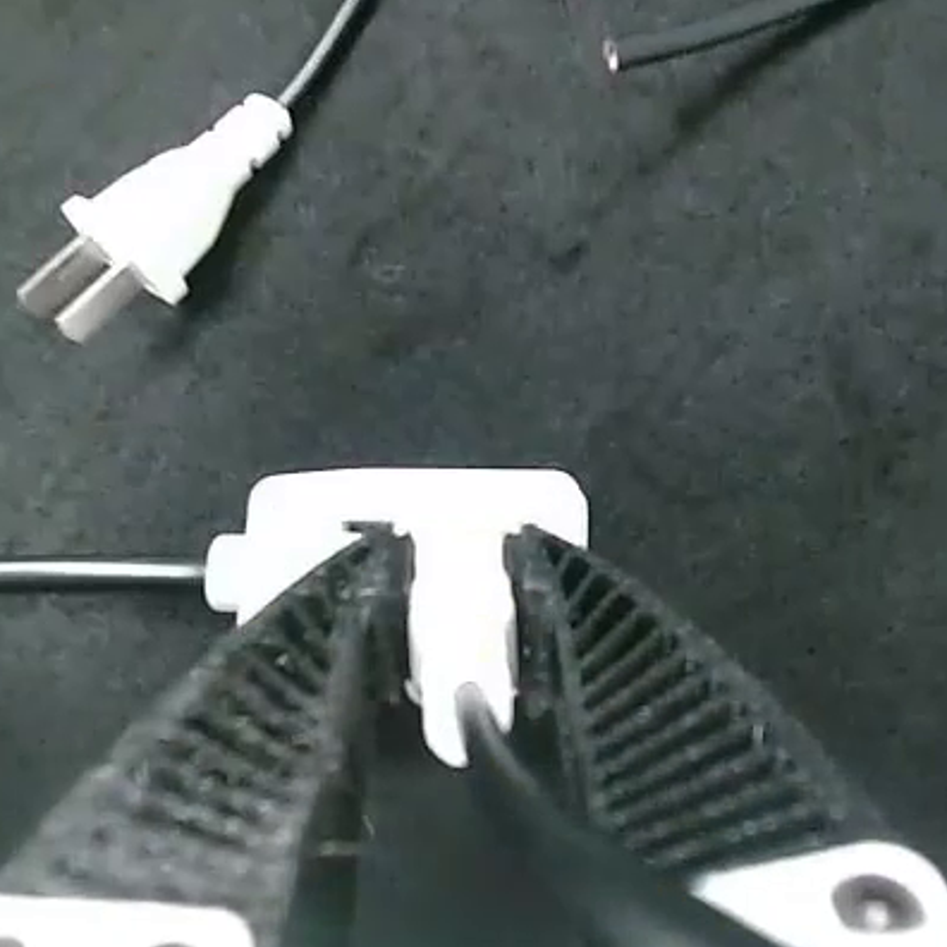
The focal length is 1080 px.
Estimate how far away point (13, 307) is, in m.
0.186
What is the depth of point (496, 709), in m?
0.118
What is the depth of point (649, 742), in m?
0.095
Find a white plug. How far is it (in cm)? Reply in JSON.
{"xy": [139, 235], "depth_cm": 17.3}
